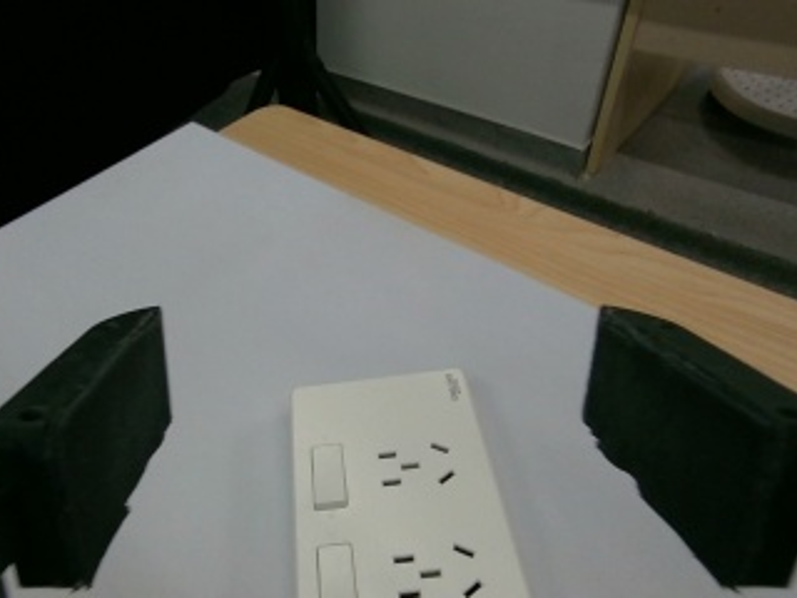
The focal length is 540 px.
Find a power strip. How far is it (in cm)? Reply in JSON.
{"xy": [402, 531], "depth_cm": 21.3}
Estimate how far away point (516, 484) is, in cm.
24.7
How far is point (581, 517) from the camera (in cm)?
23.4
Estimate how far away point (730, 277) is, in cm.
34.3
